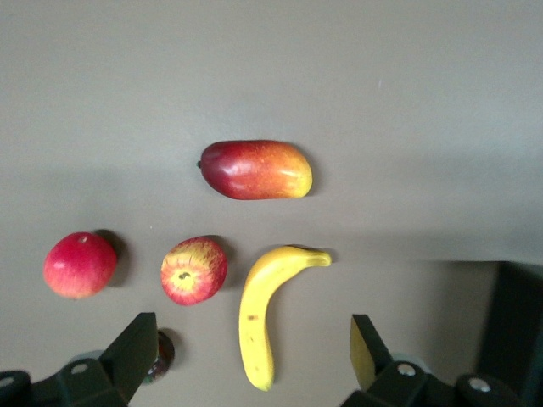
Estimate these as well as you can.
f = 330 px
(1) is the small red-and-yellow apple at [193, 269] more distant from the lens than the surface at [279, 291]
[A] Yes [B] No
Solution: [B]
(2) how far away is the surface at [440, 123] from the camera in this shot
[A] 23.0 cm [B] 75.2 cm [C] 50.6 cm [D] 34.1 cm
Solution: [D]
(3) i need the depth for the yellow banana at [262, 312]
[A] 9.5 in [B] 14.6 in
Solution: [B]
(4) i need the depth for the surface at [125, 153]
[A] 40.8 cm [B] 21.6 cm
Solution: [A]
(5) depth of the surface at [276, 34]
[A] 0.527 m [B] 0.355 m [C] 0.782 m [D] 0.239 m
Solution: [B]
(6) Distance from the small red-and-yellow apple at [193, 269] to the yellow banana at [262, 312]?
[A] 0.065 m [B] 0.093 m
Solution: [B]
